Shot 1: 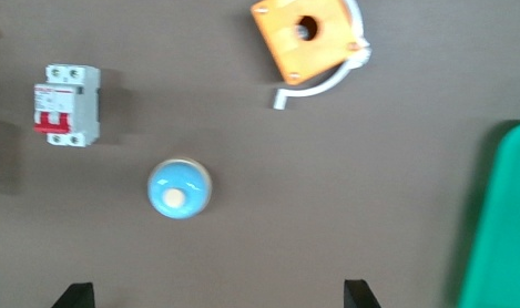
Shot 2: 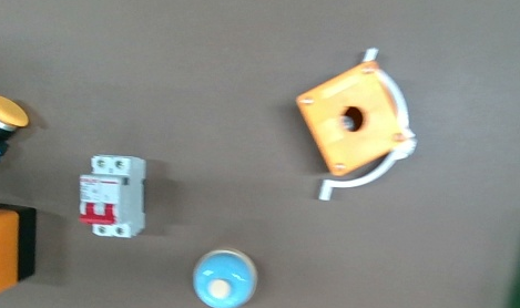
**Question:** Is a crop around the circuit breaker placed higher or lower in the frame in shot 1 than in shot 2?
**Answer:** higher

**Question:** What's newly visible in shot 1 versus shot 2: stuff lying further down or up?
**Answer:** down

